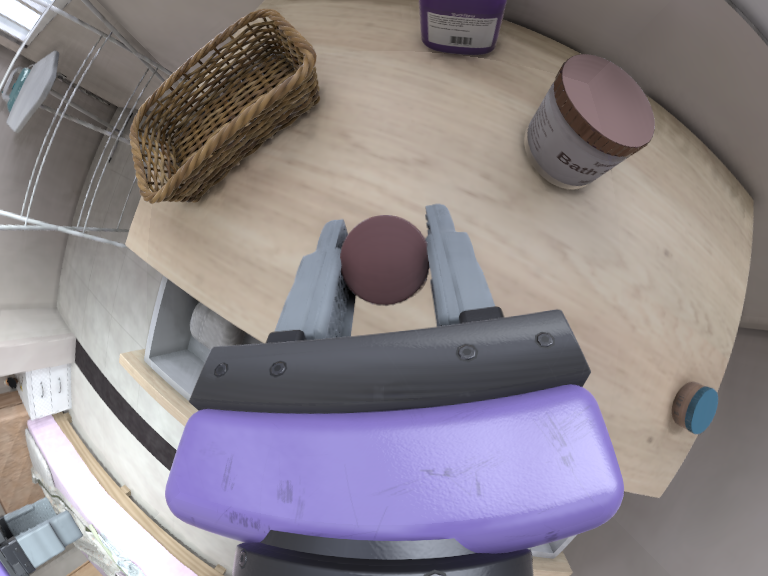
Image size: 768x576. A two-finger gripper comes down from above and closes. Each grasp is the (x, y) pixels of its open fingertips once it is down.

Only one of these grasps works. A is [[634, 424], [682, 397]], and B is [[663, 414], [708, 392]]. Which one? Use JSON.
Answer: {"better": "B", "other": "finger_hits_object"}

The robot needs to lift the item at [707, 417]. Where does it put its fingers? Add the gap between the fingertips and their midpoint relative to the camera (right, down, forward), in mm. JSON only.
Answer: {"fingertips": [[674, 433], [699, 373]], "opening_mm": 74, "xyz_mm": [344, 131, 198]}

